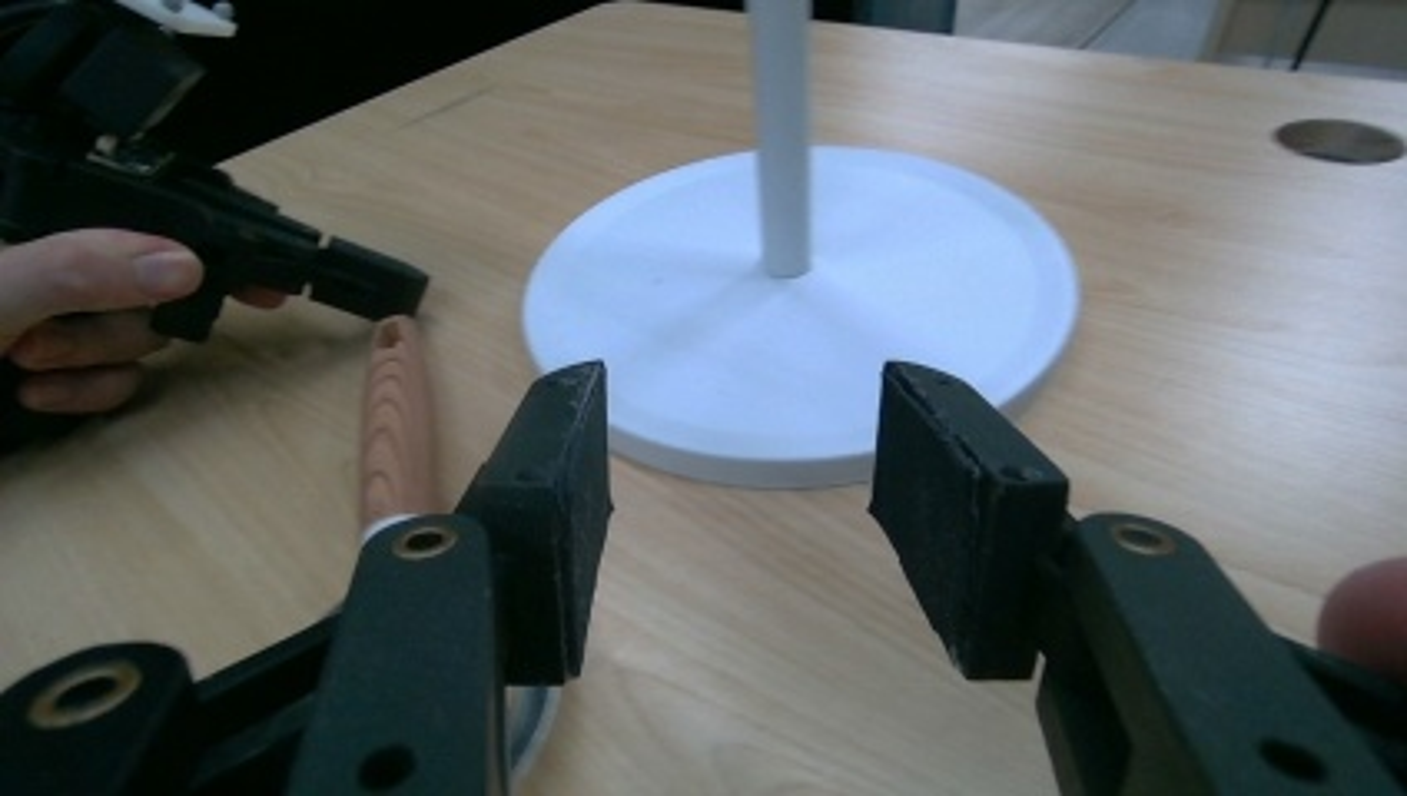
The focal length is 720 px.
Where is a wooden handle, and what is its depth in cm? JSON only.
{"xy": [396, 452], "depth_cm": 21.7}
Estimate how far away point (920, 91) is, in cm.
42.3
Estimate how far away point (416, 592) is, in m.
0.06
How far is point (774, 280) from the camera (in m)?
0.28
